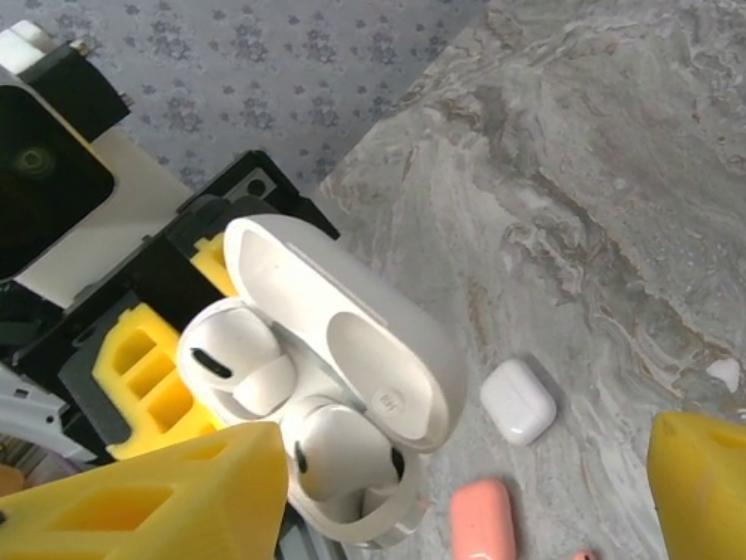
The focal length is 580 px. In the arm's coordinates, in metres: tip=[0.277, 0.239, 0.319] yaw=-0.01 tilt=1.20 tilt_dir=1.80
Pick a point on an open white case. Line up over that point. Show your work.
Open white case: at (354, 342)
Going straight down, the gripper lands at: (466, 443)
Error right in the picture: about -0.015 m
Error up in the picture: about 0.018 m
Picture right, in the arm's axes = (cos(yaw), sin(yaw)) = (cos(-0.01), sin(-0.01)) = (1.000, -0.010)
Picture up, in the arm's axes = (-sin(yaw), cos(yaw)) = (0.010, 1.000)
Move = error right * picture right + error up * picture up = -0.015 * (1.000, -0.010) + 0.018 * (0.010, 1.000) = (-0.015, 0.018) m
Target = tip + move = (0.277, 0.239) + (-0.015, 0.018) = (0.262, 0.257) m
Distance to move = sqrt((-0.015)^2 + 0.018^2) = 0.023 m
Lined up before the move (within 0.02 m)? 0.023 >= 0.02, so no
